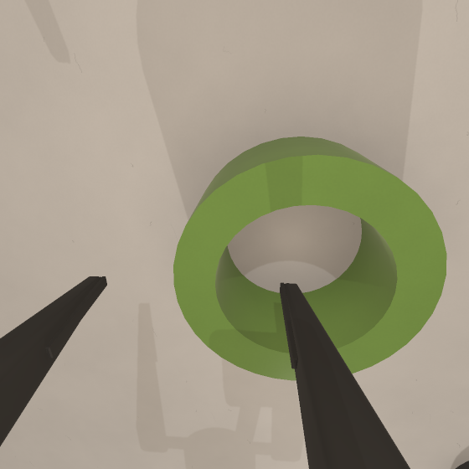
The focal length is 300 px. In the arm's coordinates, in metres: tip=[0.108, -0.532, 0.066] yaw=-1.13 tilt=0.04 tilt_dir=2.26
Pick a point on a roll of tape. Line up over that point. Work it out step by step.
Roll of tape: pixel (345, 306)
Going straight down, the gripper lands at: (208, 239)
Gap right in the image ≈ 0.077 m
Gap up in the image ≈ -0.023 m
Image right, in the arm's axes = (cos(yaw), sin(yaw)) = (cos(-1.13), sin(-1.13)) = (0.427, -0.904)
Image up, in the arm's axes = (-sin(yaw), cos(yaw)) = (0.904, 0.427)
Move = gap right * image right + gap up * image up = 0.077 * (0.427, -0.904) + (-0.023) * (0.904, 0.427) = (0.012, -0.079) m
Target = tip + move = (0.108, -0.532) + (0.012, -0.079) = (0.120, -0.611) m
Distance to move = sqrt(0.012^2 + (-0.079)^2) = 0.080 m
Already lined up (within 0.02 m)? 0.080 >= 0.02, so no
